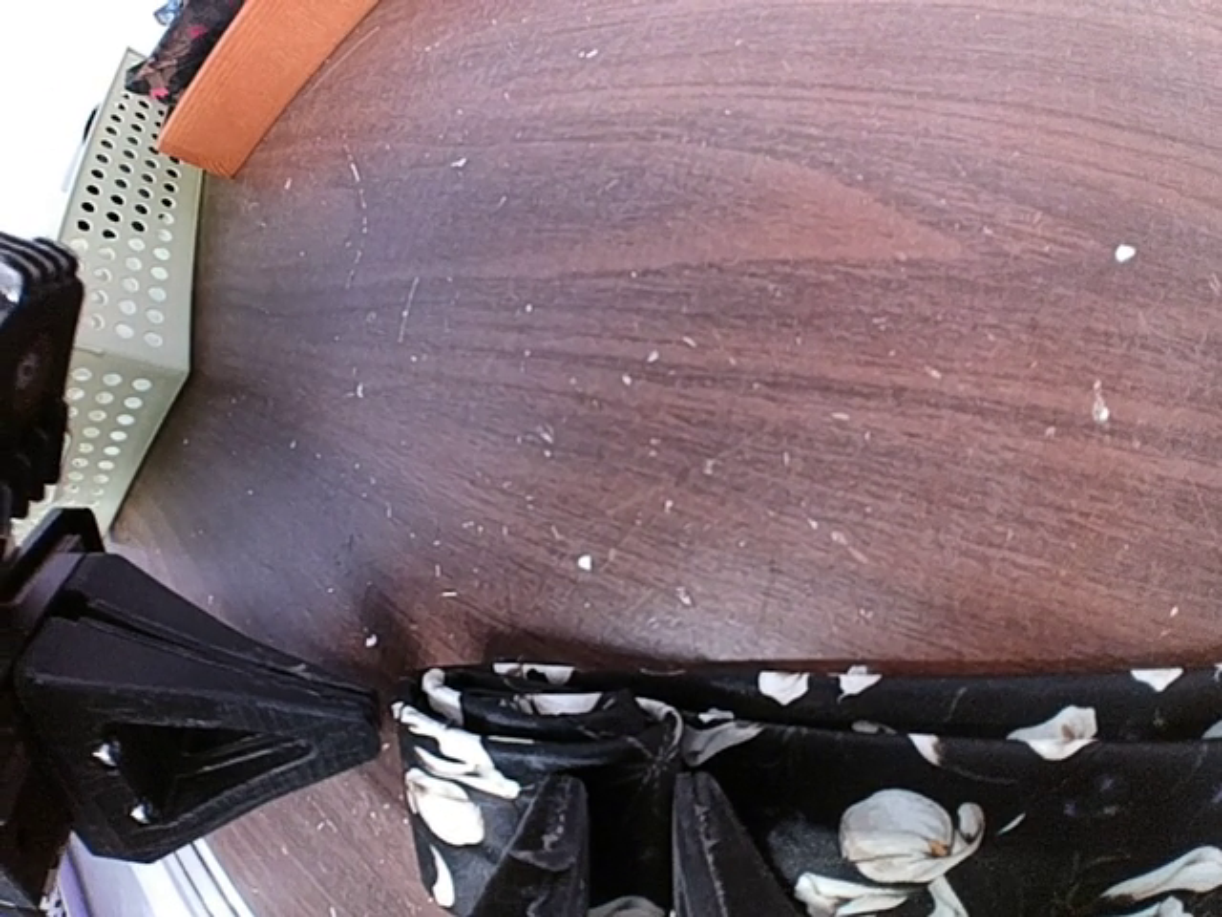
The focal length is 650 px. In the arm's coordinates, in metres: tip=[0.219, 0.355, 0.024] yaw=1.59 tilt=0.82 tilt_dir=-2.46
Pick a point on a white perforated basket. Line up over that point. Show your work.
White perforated basket: pixel (134, 205)
Spot straight below the gripper: (630, 803)
Error right in the picture ≈ -0.282 m
Error up in the picture ≈ 0.223 m
Picture right, in the arm's axes = (cos(yaw), sin(yaw)) = (cos(1.59), sin(1.59)) = (-0.019, 1.000)
Picture up, in the arm's axes = (-sin(yaw), cos(yaw)) = (-1.000, -0.019)
Move = error right · picture right + error up · picture up = -0.282 · (-0.019, 1.000) + 0.223 · (-1.000, -0.019) = (-0.218, -0.286) m
Target = tip + move = (0.219, 0.355) + (-0.218, -0.286) = (0.001, 0.069) m
Distance to move = √((-0.218)² + (-0.286)²) = 0.360 m
Lined up before the move (within 0.02 m)? 0.360 ≥ 0.02, so no
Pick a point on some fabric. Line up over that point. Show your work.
Fabric: pixel (159, 77)
Spot straight below the gripper: (630, 803)
Error right in the picture ≈ -0.219 m
Error up in the picture ≈ 0.258 m
Picture right, in the arm's axes = (cos(yaw), sin(yaw)) = (cos(1.59), sin(1.59)) = (-0.019, 1.000)
Picture up, in the arm's axes = (-sin(yaw), cos(yaw)) = (-1.000, -0.019)
Move = error right · picture right + error up · picture up = -0.219 · (-0.019, 1.000) + 0.258 · (-1.000, -0.019) = (-0.254, -0.224) m
Target = tip + move = (0.219, 0.355) + (-0.254, -0.224) = (-0.035, 0.131) m
Distance to move = √((-0.254)² + (-0.224)²) = 0.339 m
Lined up before the move (within 0.02 m)? 0.339 ≥ 0.02, so no
